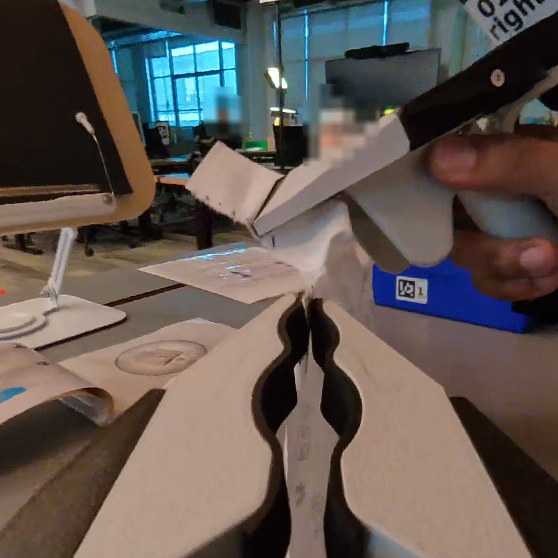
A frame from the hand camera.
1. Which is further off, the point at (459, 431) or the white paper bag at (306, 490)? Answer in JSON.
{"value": "white paper bag at (306, 490)"}
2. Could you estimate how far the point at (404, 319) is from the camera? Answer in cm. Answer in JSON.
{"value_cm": 56.9}
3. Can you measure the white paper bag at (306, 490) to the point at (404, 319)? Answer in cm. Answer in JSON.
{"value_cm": 44.6}
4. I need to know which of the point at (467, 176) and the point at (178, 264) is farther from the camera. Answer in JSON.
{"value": "point at (178, 264)"}
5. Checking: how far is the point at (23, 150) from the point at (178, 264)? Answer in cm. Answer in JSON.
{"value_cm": 37.1}
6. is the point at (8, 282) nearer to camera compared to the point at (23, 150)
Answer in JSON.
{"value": false}
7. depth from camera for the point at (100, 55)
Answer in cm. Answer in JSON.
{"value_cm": 59.8}
